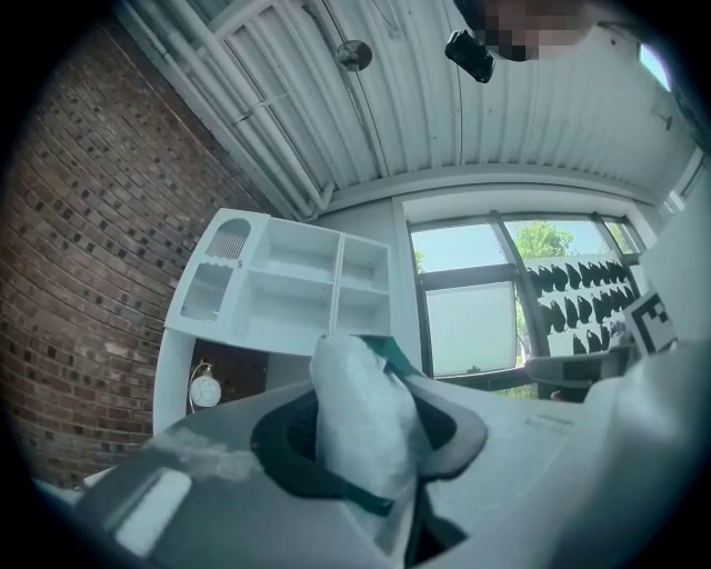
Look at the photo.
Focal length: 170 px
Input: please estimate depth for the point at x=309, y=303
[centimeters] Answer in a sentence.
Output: In camera coordinates, the point at x=309, y=303 has a depth of 90.9 centimeters.
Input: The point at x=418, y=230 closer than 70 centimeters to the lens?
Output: No.
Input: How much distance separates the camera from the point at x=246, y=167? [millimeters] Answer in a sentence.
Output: Measured from the camera, the point at x=246, y=167 is 1025 millimeters away.
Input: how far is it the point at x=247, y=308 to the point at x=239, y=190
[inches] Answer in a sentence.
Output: The direct distance between the point at x=247, y=308 and the point at x=239, y=190 works out to 39.4 inches.
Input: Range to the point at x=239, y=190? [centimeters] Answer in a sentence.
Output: Along the camera's viewing axis, the point at x=239, y=190 is 102.7 centimeters out.
